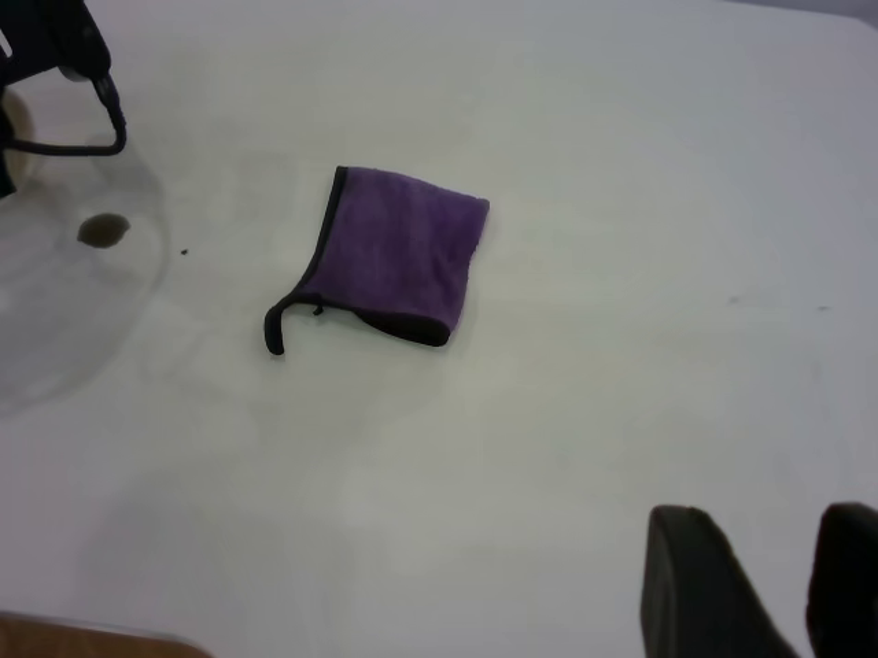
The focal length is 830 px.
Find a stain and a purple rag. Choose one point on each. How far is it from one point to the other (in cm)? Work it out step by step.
Stain: at (102, 232), depth ≈ 57.8 cm
Purple rag: at (398, 240), depth ≈ 57.4 cm
Gap in the image plane ≈ 20.4 cm
Depth gap = 57.8 - 57.4 = 0.4 cm
Straight-line distance = √(gap in the image plane² + depth gap²) = √(20.4² + 0.4²) = 20.4 cm
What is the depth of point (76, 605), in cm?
45.2
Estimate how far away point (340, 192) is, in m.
0.597
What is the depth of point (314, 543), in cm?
47.3
